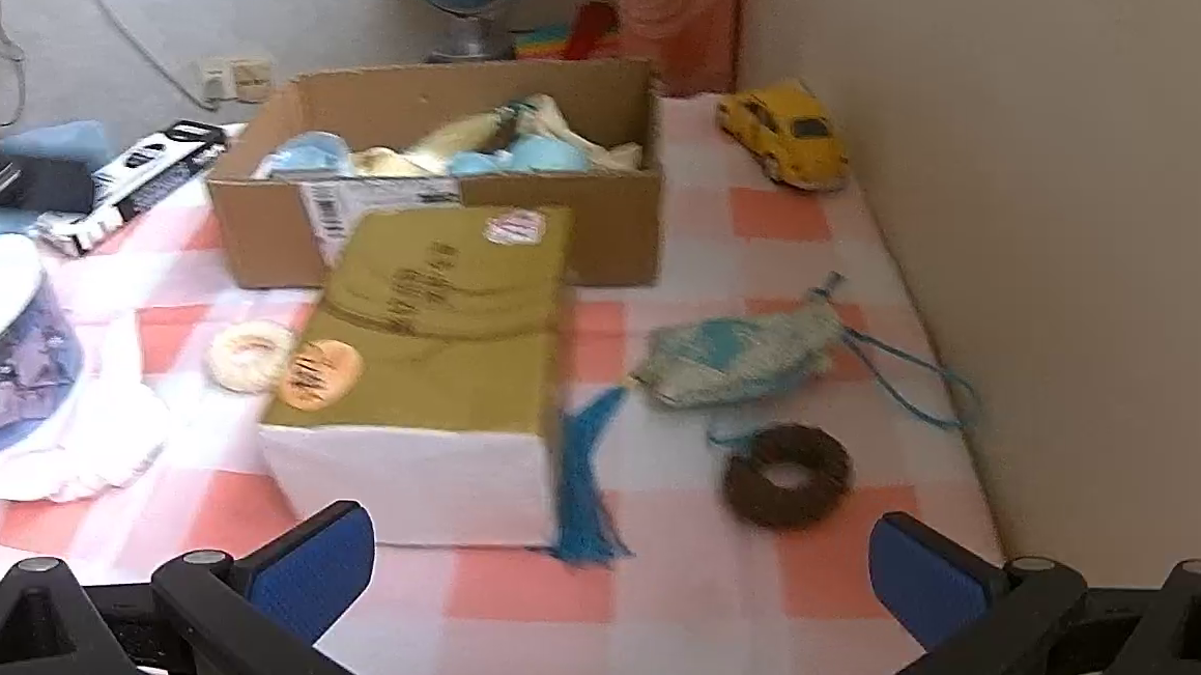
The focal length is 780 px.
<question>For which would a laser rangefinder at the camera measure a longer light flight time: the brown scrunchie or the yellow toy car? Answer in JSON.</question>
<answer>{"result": "the yellow toy car"}</answer>
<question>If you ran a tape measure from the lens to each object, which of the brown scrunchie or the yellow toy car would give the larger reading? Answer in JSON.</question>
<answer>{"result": "the yellow toy car"}</answer>
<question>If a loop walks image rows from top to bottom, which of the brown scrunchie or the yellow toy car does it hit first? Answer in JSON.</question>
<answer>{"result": "the yellow toy car"}</answer>
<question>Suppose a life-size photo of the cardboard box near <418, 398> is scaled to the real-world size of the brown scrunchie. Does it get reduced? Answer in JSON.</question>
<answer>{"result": "yes"}</answer>
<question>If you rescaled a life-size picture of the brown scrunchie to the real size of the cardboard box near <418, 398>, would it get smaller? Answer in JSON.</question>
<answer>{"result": "no"}</answer>
